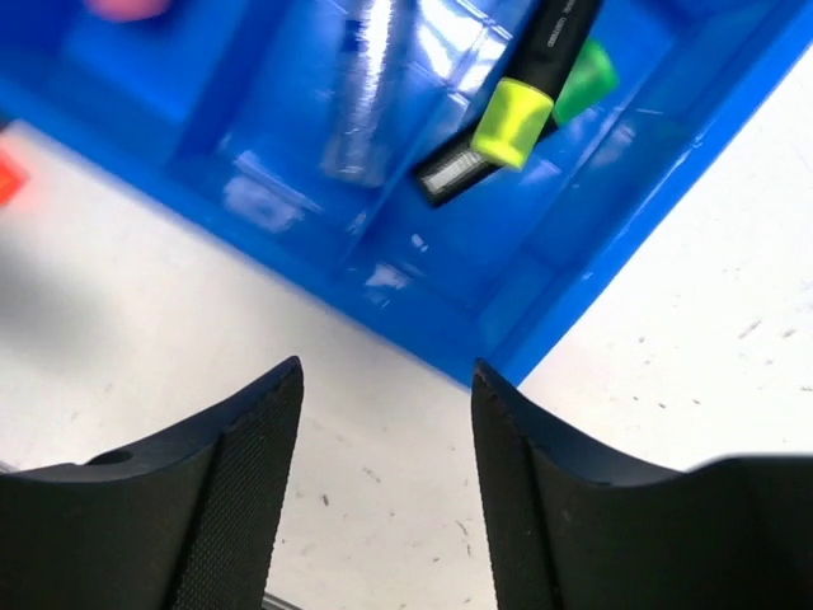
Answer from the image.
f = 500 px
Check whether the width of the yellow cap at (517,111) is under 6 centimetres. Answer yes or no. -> Yes
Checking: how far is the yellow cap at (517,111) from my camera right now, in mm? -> Approx. 211 millimetres
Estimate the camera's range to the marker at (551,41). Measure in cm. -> Approx. 20.5 centimetres
